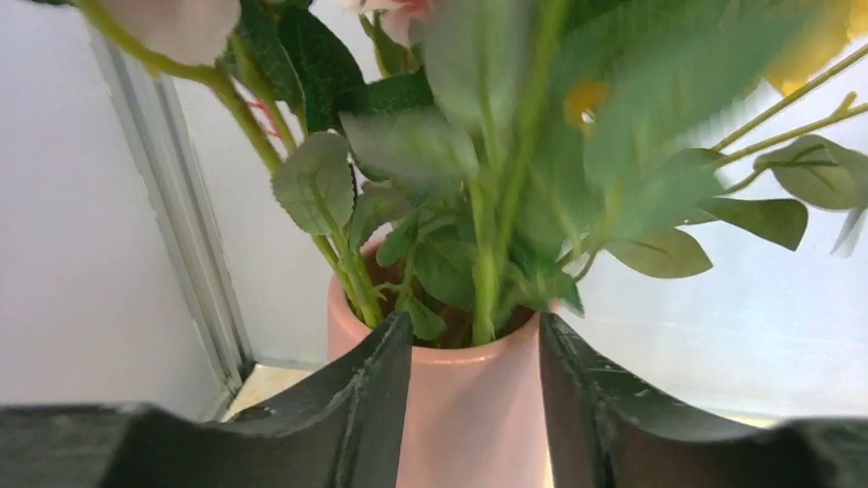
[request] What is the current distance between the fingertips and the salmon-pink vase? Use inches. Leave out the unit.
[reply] 1.8
